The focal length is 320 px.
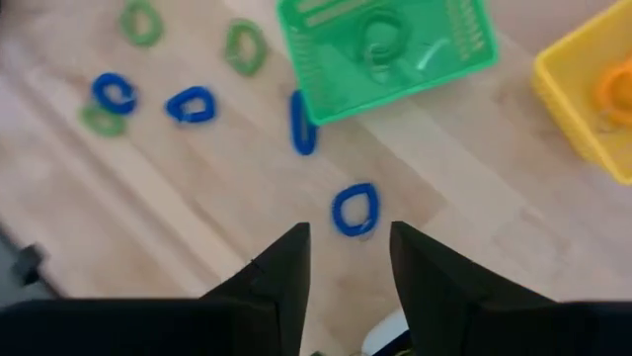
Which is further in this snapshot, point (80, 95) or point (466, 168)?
point (80, 95)

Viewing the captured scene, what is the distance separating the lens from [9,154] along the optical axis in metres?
0.425

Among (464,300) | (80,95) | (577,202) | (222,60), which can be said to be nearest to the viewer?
(464,300)

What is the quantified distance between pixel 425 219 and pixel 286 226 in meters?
0.142

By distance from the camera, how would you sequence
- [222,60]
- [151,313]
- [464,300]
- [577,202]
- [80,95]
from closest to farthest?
[151,313] → [464,300] → [577,202] → [222,60] → [80,95]

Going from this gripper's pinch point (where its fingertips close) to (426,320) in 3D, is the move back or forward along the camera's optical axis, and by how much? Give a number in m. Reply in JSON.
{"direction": "back", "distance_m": 0.032}

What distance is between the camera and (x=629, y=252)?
27.8 centimetres

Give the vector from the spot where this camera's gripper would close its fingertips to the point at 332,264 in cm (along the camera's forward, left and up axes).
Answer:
(22.8, -0.5, -7.1)

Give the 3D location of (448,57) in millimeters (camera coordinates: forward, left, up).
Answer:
(289, -120, 111)

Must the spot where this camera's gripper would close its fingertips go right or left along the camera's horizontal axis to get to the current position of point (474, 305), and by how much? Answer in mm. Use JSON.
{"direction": "right", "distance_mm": 18}

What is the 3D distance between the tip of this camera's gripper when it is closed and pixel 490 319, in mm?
59

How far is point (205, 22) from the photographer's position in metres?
0.344

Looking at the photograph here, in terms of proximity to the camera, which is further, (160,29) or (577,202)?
(160,29)

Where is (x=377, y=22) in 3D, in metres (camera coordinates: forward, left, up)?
(0.303, -0.058, 0.151)

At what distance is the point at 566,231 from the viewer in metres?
0.287

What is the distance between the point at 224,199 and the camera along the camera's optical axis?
1.173ft

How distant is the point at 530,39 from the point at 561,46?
0.062 m

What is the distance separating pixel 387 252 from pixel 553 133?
18.5cm

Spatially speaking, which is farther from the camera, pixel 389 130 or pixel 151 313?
pixel 389 130

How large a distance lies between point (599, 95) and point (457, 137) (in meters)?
0.112

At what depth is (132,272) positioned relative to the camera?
1.298 ft

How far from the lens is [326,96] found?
0.314 metres

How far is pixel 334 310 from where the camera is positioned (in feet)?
1.120

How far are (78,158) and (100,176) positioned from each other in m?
0.039

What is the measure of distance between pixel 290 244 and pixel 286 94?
267mm

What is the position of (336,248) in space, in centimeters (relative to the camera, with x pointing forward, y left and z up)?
(33.5, -2.0, -7.2)

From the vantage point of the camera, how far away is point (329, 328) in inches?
13.58
